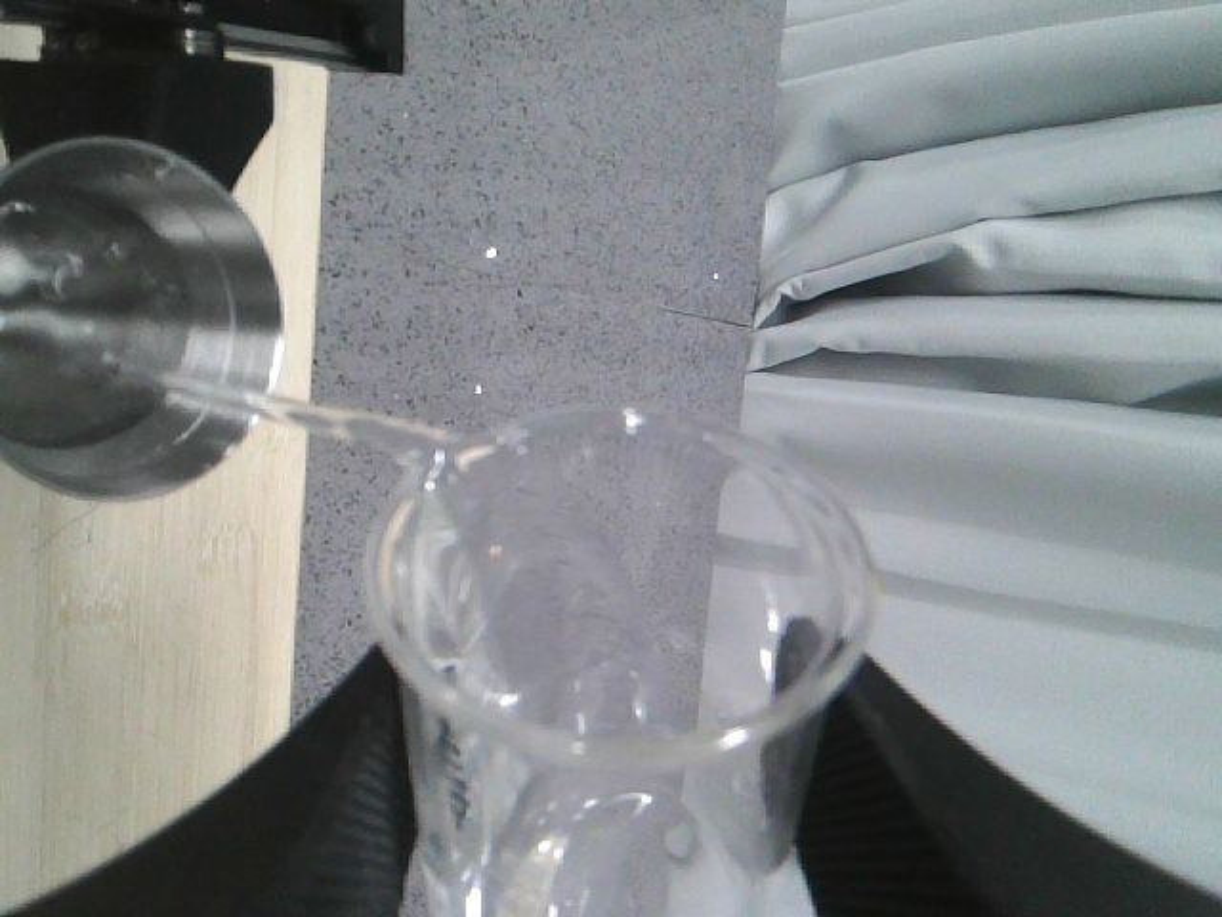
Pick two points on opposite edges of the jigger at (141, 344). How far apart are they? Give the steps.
Real size ~ 4.6 cm
Endpoints: (141, 144), (141, 495)
Size in pixels = 495 - 144 = 351 px
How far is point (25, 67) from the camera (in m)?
0.15
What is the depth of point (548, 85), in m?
0.41
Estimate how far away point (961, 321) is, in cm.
48.9
